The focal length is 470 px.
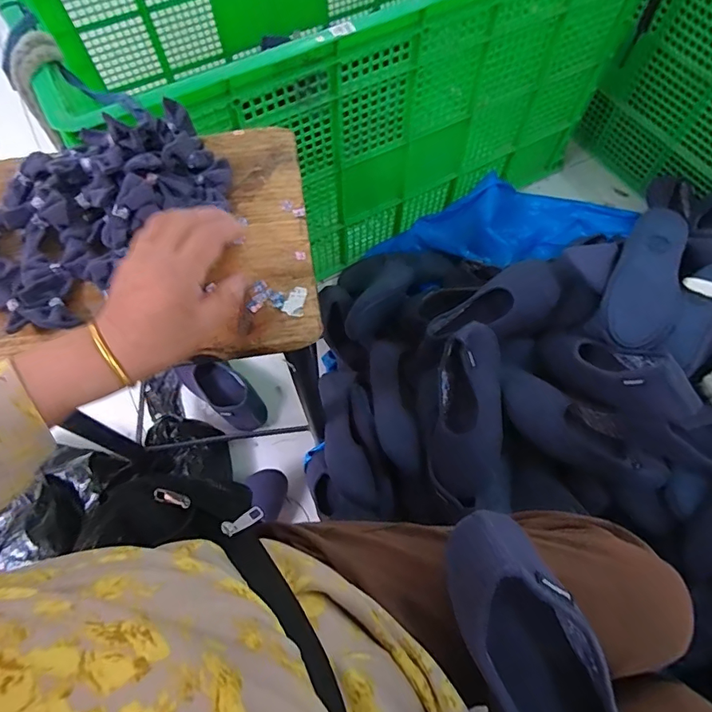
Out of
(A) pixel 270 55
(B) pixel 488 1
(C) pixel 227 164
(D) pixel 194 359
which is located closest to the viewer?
(D) pixel 194 359

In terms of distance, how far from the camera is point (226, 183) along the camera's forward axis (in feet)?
1.737

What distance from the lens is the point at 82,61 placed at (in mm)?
1132

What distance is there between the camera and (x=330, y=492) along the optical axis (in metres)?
0.803

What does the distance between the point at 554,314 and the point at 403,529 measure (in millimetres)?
527

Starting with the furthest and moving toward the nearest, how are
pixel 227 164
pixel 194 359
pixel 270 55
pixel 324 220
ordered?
pixel 324 220 → pixel 270 55 → pixel 227 164 → pixel 194 359

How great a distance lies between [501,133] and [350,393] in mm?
652

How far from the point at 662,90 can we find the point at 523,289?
68.4 centimetres

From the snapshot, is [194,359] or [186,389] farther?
[186,389]

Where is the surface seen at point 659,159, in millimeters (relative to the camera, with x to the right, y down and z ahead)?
(715, -463, 1104)

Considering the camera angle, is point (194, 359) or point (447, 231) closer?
point (194, 359)

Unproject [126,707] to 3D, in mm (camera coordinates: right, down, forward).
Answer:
(-84, 128, 171)

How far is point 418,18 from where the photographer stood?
662 mm

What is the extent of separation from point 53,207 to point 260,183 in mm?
212

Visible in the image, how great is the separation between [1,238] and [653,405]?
2.676ft

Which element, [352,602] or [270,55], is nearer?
[352,602]

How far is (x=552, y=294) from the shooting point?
29.21 inches

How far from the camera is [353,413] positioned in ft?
2.570

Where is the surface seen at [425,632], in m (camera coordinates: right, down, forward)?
(0.054, 0.216, 0.367)

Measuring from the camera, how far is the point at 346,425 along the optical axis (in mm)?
774

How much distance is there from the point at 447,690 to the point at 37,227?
0.568 m

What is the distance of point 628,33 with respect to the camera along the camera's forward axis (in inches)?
36.89

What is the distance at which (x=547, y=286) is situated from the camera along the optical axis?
2.442 ft
